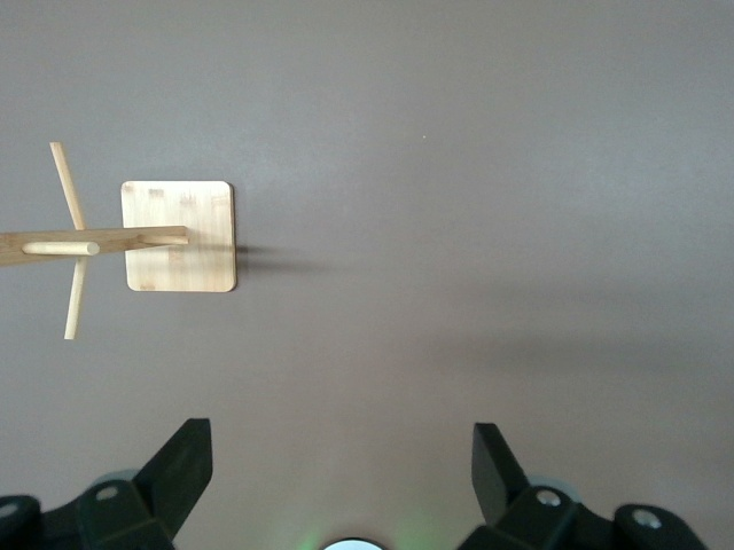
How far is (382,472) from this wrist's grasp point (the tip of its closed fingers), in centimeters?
58.2

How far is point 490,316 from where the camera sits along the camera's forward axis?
0.656m

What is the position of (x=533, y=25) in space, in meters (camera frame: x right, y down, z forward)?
(0.222, -0.346, 0.599)

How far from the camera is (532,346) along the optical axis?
66.0 cm

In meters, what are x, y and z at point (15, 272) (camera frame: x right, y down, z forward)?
(-0.537, -0.012, 0.666)

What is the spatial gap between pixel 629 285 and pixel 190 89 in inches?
27.14

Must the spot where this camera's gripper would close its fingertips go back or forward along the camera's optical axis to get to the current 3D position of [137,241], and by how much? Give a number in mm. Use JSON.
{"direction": "forward", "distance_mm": 341}

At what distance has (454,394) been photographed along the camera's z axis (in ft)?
2.209

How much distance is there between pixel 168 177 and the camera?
64.0 centimetres

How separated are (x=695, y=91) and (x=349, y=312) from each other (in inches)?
22.50

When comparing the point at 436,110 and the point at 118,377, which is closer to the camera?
the point at 436,110

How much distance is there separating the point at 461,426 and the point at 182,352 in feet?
1.447

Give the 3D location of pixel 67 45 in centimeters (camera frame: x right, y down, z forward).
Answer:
(-42.6, -33.0, 61.9)

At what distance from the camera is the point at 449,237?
2.104ft

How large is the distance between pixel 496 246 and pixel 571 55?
279 mm

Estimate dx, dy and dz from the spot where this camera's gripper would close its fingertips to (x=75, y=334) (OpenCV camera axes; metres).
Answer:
(-0.270, -0.011, 0.254)

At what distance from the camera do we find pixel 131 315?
26.36 inches

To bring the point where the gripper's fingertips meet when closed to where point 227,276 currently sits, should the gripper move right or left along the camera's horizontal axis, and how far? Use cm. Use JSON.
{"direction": "left", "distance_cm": 19.8}

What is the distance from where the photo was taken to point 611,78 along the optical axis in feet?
1.989

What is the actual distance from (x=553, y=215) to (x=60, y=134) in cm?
71.9

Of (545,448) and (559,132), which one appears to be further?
(545,448)

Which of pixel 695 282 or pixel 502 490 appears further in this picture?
pixel 695 282

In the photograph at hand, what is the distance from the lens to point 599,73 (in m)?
0.606

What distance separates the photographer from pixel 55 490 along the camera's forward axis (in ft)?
2.338

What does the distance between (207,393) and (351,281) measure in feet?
0.936
